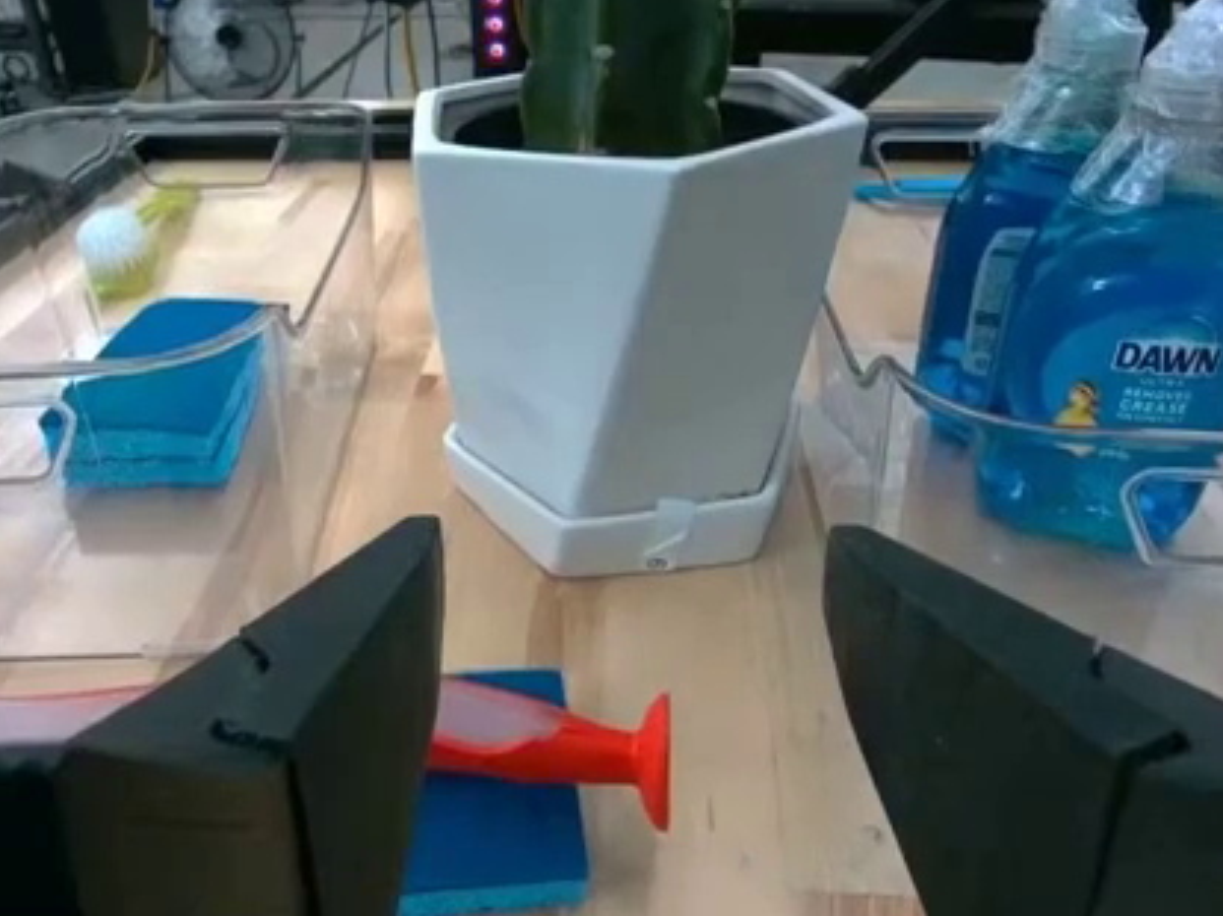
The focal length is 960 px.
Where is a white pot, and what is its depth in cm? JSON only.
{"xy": [624, 267], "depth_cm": 26.2}
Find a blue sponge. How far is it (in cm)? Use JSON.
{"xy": [500, 855], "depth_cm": 22.1}
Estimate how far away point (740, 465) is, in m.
0.321
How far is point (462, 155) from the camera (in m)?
0.266
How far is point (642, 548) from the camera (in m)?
0.321
